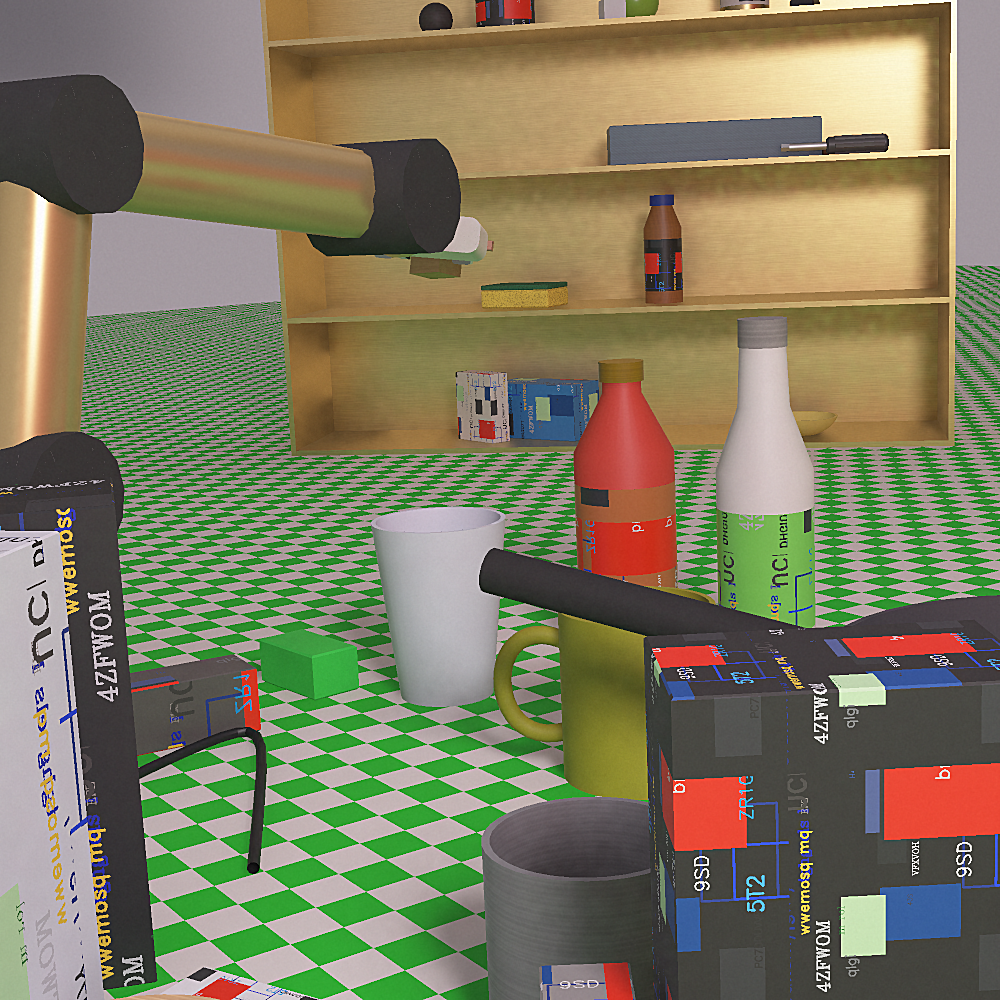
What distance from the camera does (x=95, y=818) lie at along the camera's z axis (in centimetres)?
64.3

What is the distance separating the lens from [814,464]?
182.8 cm

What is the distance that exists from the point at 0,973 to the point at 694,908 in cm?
24.7

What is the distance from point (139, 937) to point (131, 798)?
0.06 metres

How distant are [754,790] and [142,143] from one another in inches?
29.70

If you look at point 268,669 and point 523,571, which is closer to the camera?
point 523,571

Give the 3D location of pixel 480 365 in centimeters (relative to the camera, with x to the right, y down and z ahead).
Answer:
(-2.6, -18.2, 217.8)

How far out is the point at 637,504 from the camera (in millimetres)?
1055

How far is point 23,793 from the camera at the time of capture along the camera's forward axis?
1.807 feet

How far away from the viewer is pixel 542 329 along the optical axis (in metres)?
2.15

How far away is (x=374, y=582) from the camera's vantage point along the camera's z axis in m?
1.35

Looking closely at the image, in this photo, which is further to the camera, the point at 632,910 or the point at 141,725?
the point at 141,725

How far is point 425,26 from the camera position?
2011 millimetres

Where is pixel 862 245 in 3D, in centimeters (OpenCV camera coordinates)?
(46.2, -32.4, 205.6)

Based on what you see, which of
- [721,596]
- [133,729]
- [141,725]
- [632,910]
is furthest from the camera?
[721,596]

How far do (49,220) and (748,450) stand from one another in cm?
45.4

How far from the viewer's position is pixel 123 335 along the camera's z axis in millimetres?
4359
